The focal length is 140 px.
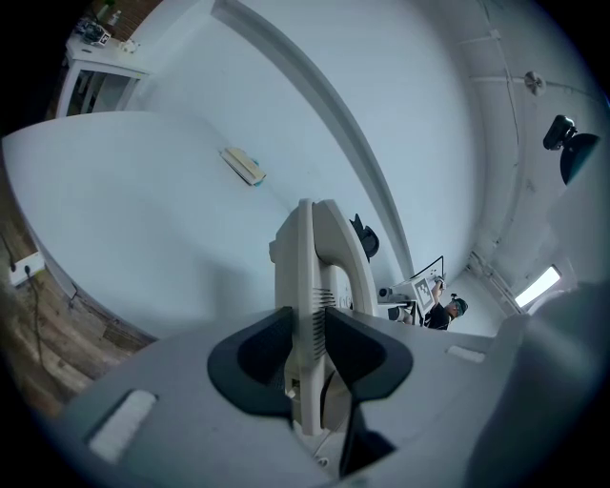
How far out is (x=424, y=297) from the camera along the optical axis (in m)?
0.264

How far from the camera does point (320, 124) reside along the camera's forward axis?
35.31 inches

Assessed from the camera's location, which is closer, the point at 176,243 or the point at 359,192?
the point at 176,243

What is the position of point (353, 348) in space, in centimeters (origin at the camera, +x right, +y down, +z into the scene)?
(2.4, 5.6, 6.4)

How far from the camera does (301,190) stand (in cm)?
115.0

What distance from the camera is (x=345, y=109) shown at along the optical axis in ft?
2.526

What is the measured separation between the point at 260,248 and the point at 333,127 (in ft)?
3.492

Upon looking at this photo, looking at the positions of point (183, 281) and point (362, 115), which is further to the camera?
point (362, 115)

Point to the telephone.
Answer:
(315, 286)

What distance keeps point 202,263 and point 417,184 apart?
164.9 centimetres

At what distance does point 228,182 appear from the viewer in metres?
0.502

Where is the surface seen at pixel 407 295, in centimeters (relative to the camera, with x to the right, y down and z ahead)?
(21.1, 11.6, 26.1)

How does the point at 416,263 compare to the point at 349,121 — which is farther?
the point at 416,263

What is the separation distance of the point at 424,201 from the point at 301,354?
1760 mm

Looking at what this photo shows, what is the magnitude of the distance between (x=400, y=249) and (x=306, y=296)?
6.518ft

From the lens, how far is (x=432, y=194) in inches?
48.00

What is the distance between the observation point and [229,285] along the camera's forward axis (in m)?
0.274

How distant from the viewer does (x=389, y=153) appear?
0.948 m
